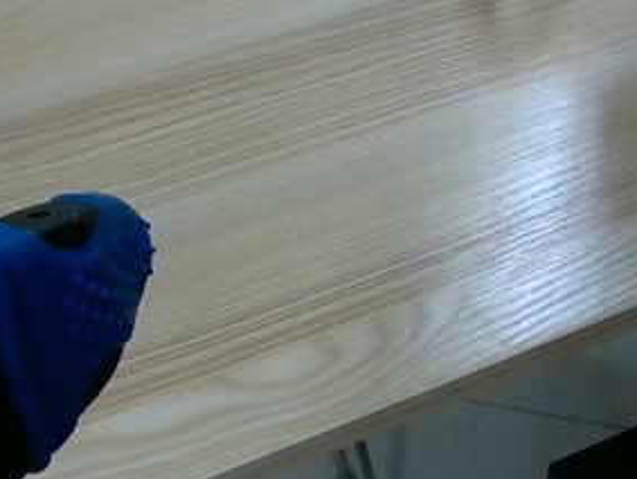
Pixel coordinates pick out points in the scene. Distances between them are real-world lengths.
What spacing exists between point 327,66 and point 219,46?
0.056 meters

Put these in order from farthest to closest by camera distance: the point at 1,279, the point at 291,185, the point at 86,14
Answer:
the point at 86,14, the point at 291,185, the point at 1,279

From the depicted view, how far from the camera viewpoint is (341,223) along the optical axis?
352mm

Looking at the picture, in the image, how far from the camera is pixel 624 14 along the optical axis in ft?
1.314

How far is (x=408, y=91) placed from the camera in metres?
0.390

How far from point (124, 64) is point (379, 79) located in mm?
122

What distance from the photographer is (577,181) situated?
13.65 inches

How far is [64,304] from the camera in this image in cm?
10.2

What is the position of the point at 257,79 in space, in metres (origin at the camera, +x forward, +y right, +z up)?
(0.409, -0.027, 0.073)

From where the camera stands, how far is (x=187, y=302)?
0.341m

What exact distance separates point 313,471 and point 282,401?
79.1cm

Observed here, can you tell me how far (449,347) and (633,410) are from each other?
0.833 m

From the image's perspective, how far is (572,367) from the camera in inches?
43.17

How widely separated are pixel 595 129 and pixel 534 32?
0.066 meters

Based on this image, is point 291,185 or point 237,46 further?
point 237,46

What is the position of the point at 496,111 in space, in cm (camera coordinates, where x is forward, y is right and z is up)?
(37.6, 7.7, 5.6)

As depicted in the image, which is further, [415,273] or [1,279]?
[415,273]

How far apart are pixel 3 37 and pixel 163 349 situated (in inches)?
8.25

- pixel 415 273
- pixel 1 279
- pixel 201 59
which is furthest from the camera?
pixel 201 59

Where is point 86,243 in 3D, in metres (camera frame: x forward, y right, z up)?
(0.105, -0.026, 0.000)

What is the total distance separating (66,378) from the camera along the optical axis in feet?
0.343

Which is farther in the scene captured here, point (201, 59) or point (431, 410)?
point (201, 59)

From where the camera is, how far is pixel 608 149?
35.4 cm
